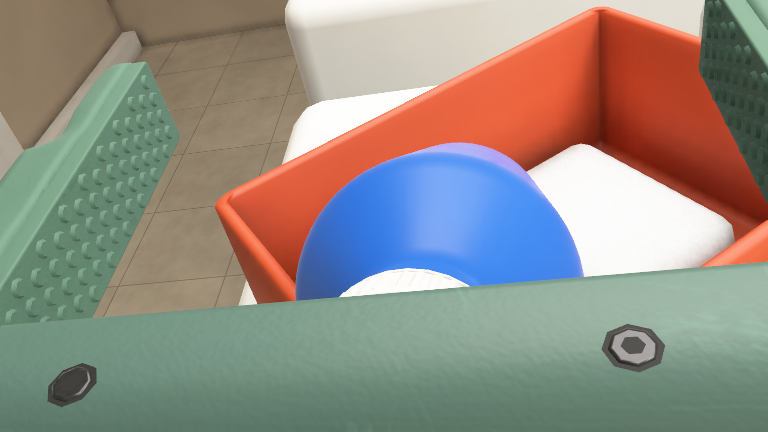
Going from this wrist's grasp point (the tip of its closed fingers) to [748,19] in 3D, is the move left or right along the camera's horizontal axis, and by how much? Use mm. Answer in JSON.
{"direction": "right", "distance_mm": 53}

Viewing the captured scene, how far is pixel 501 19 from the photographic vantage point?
2.851ft

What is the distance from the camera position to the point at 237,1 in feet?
10.440

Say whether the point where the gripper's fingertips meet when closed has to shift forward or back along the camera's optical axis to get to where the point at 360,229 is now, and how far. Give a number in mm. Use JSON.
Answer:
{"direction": "forward", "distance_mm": 73}

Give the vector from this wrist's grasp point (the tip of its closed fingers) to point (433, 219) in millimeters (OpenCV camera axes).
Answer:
(8, 32, 65)

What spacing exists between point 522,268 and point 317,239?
6.8 cm

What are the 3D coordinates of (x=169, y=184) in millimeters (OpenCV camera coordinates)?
(-707, -104, 2393)

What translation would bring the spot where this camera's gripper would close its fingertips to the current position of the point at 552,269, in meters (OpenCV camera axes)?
(0.045, 0.048, 0.073)

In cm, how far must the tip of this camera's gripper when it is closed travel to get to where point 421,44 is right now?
77.1

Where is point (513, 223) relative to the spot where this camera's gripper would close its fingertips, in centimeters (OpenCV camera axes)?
(3.3, 3.3, 7.1)

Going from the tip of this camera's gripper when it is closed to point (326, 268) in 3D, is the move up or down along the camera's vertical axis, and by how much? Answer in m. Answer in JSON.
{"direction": "down", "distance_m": 0.048}

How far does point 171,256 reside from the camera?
6.870 ft

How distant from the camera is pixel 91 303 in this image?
0.124 meters

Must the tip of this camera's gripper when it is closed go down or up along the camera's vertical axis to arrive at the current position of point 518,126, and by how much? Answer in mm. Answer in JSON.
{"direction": "up", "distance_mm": 31}

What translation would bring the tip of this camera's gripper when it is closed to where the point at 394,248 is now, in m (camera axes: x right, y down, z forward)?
(-0.004, 0.040, 0.059)

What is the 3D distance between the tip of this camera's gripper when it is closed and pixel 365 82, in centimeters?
80.2

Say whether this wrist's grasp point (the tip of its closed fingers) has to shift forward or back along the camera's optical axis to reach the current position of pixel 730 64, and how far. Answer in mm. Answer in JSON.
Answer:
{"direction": "back", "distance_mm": 25}

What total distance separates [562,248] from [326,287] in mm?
75

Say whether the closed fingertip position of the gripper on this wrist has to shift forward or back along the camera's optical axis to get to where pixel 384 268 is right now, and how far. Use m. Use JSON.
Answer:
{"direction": "forward", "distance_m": 0.052}

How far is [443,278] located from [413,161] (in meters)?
0.078
